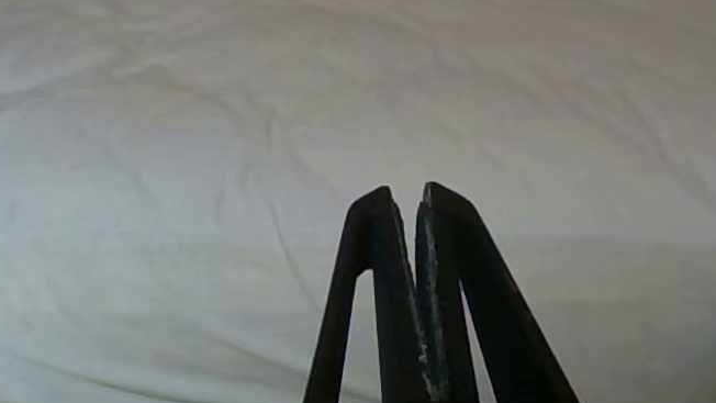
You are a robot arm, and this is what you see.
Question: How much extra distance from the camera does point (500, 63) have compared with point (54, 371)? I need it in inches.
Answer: 3.3 inches.

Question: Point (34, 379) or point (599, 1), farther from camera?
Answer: Point (599, 1).

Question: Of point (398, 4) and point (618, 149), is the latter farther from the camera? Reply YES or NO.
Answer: NO.

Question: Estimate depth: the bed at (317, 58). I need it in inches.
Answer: 25.4 inches.

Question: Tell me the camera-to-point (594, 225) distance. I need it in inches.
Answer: 20.6 inches.

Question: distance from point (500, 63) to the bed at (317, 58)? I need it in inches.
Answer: 6.5 inches.

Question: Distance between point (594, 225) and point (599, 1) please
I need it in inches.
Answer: 12.6 inches.

